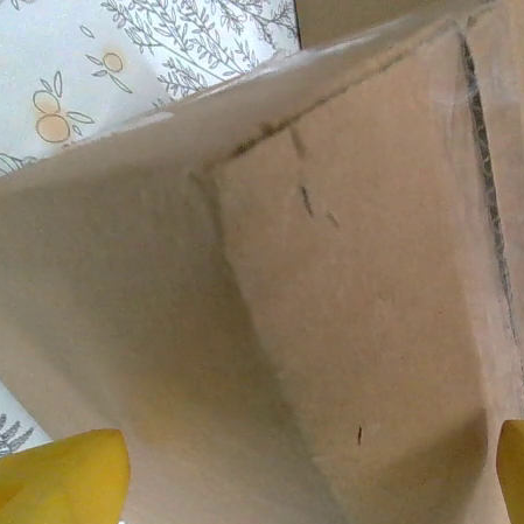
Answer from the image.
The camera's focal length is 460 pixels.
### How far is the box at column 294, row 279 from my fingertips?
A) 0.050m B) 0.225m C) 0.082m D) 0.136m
A)

